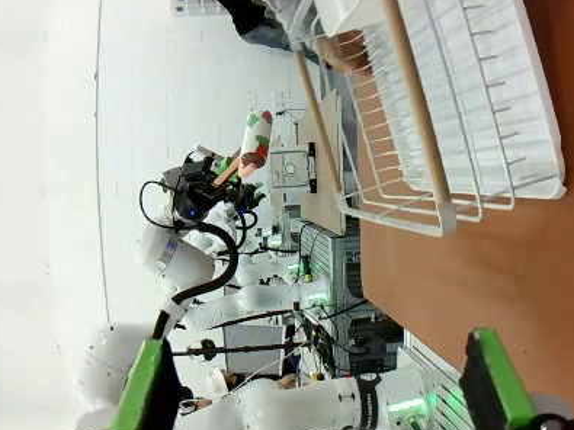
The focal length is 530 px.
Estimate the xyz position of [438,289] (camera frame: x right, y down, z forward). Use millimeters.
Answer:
(255, 128, 861)

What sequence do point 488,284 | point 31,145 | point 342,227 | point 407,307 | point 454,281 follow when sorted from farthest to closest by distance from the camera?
point 31,145, point 342,227, point 407,307, point 454,281, point 488,284

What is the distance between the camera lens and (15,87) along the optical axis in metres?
3.03

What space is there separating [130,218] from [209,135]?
0.72m

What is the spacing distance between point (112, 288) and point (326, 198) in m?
1.57

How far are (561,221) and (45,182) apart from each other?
10.372ft

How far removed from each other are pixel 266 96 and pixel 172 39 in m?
0.72

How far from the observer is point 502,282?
2.068 ft

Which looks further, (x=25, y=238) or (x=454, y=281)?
(x=25, y=238)

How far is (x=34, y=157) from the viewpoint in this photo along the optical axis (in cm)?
306.4

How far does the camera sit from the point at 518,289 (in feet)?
1.93

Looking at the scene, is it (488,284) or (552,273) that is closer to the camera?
(552,273)

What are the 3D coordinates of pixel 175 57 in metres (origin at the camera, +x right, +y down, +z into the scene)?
(-0.725, -1.003, 3.220)

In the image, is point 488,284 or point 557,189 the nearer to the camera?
point 557,189

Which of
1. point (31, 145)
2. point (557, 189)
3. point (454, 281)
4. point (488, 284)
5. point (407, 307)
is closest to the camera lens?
point (557, 189)

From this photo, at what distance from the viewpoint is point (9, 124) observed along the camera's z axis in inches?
119.38

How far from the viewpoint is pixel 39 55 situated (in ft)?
10.04

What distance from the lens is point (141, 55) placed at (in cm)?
317.8

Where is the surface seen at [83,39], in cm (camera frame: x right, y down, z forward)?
(-133.0, -112.2, 311.1)

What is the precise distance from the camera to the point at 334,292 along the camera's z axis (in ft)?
7.71

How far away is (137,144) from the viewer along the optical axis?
3173 mm

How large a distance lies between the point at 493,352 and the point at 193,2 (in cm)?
348.7

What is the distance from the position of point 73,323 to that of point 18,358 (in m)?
0.48
